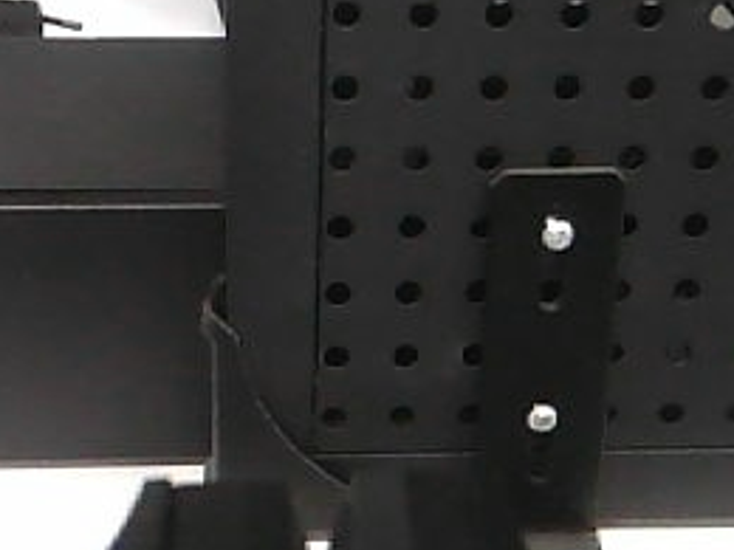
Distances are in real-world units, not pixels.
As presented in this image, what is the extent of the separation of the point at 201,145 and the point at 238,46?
6.0 centimetres

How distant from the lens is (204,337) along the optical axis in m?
0.32

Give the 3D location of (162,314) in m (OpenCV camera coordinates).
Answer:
(-0.050, 0.010, 0.340)

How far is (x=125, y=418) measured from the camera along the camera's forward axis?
352 mm

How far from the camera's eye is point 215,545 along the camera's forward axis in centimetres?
10.1

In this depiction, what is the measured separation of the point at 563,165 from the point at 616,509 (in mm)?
90

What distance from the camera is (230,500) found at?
0.353 ft

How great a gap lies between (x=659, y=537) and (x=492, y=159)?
4.15 inches

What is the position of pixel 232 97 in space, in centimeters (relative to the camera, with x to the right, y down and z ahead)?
(-2.8, -3.7, 28.9)

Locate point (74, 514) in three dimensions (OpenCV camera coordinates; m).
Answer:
(-0.071, 0.059, 0.341)

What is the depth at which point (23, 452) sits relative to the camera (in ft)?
1.16

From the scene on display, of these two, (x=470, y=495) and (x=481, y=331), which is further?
(x=481, y=331)

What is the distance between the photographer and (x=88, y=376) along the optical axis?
0.35 m

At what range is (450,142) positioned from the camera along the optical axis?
0.30 m

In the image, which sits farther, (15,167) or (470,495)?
(15,167)

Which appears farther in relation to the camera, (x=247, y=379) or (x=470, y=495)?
(x=247, y=379)

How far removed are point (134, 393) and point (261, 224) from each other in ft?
0.24

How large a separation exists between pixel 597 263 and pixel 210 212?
9.1 centimetres

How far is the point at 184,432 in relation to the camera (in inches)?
14.01

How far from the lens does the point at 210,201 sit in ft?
1.09

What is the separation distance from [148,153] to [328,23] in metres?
0.07
